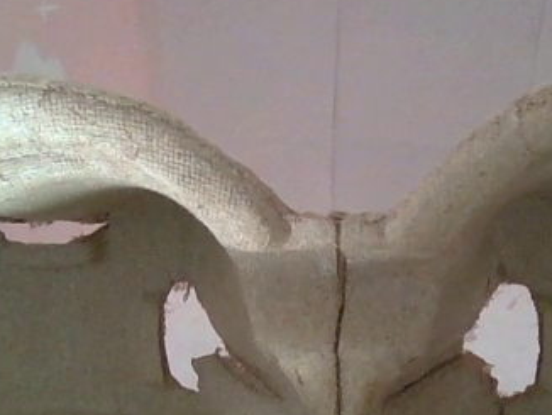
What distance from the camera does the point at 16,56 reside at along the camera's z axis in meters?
0.260

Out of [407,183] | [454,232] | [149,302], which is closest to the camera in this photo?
[454,232]

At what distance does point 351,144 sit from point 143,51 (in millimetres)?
82

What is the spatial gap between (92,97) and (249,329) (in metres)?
0.037

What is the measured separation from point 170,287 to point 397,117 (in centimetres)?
13.0

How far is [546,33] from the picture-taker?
19.9 centimetres

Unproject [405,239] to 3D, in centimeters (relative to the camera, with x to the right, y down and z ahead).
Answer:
(1.6, 0.4, 8.1)

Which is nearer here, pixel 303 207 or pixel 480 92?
pixel 480 92

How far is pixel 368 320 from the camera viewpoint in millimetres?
85

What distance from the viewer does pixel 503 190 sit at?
7.7cm

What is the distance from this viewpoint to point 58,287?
121 mm

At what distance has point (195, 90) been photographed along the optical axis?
0.798 ft

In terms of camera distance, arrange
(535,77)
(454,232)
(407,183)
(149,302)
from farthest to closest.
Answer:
(407,183) → (535,77) → (149,302) → (454,232)

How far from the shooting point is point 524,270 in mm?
103

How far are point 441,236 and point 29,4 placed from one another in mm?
216

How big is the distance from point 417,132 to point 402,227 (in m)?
0.149

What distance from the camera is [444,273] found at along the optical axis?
8.4 centimetres

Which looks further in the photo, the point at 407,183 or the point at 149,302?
the point at 407,183

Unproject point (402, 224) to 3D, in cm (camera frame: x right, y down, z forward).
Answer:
(1.5, 0.2, 8.0)

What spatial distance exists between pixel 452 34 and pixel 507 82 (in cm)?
2.3

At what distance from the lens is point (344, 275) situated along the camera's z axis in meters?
0.083

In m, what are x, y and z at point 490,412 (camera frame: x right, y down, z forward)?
(0.036, 0.035, 0.108)

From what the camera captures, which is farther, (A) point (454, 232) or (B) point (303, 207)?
(B) point (303, 207)
